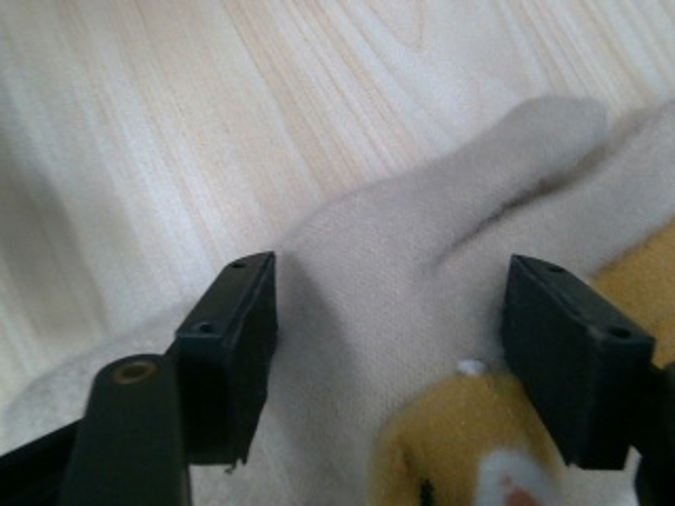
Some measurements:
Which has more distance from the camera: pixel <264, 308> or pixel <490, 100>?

Pixel <490, 100>

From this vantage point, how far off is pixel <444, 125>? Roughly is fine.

About 14 centimeters

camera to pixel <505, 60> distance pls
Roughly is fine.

About 14 centimeters

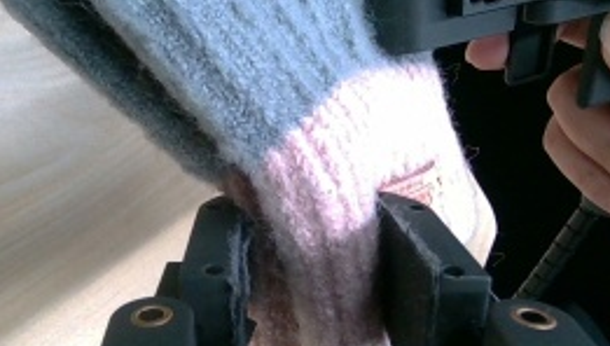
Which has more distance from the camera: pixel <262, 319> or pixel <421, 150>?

Pixel <421, 150>

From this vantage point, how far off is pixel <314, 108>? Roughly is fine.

About 9 centimeters

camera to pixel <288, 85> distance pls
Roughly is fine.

About 9 centimeters

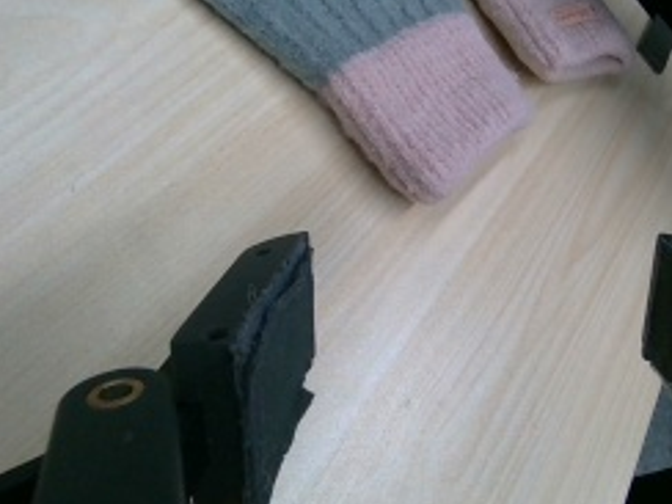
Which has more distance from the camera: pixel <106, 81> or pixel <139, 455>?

Pixel <106, 81>

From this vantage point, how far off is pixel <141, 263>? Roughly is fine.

About 16 centimeters

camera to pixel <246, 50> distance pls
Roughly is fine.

About 19 centimeters

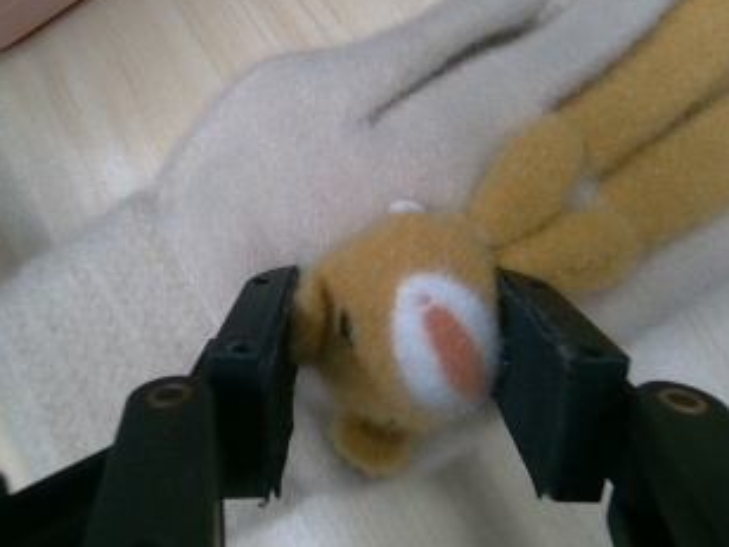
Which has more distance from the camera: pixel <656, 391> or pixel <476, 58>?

Pixel <476, 58>

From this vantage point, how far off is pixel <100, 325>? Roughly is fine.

About 13 centimeters

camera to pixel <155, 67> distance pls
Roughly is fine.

About 16 centimeters

